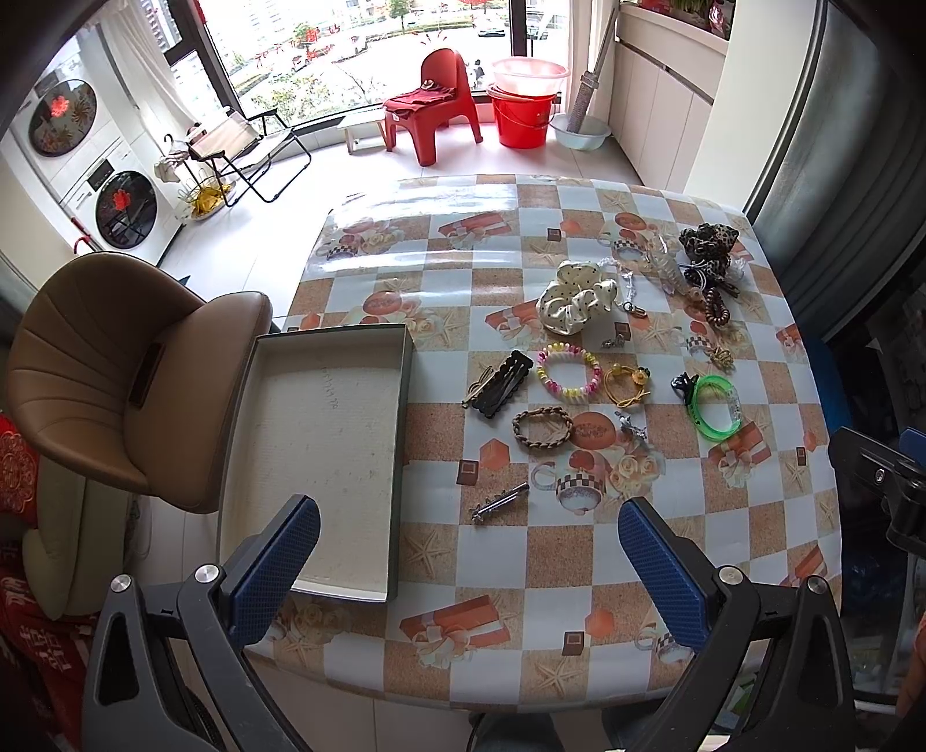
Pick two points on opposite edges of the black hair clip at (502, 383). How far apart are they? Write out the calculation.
Actual size: about 8.0 cm
Edges: (479, 412), (526, 355)
Apparent size = sqrt((526 - 479)^2 + (412 - 355)^2) = 74 px
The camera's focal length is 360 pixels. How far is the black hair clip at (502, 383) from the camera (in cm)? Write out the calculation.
Distance = focal length * actual size / apparent size = 360 * 8.0 / 74 = 38.9 cm
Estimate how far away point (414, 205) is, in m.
0.510
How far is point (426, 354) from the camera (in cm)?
40.8
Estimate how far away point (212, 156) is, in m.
1.156
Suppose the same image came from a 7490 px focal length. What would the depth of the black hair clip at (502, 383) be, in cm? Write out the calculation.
Distance = focal length * actual size / apparent size = 7490 * 8.0 / 74 = 809.7 cm
